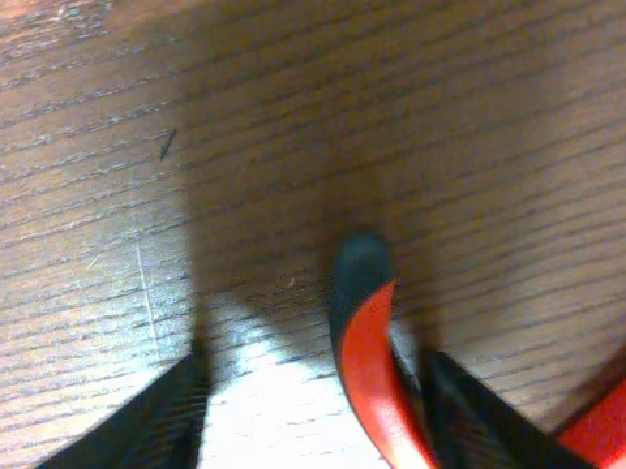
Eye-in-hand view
Q1. Give the depth of the spot at pixel (110, 179) relative to the camera.
A1. About 84 millimeters

Q2. The spot at pixel (301, 373): less than 200 millimeters from camera? Reply YES or NO.
A2. YES

Q3. What distance separates the spot at pixel (110, 179) from the spot at pixel (208, 309)?
A3. About 34 millimeters

